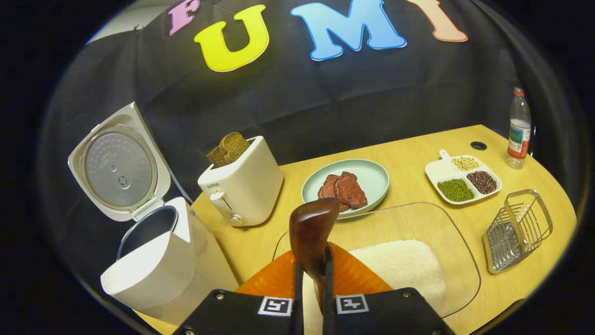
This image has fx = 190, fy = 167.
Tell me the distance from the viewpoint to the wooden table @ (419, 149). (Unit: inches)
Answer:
18 inches
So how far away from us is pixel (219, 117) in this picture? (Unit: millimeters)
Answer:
646 millimeters
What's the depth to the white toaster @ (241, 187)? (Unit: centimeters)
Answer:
37 centimeters
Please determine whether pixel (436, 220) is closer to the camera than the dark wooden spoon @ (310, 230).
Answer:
no
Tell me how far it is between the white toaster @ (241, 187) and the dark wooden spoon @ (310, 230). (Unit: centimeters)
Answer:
30 centimeters
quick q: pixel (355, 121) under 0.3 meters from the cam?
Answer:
no
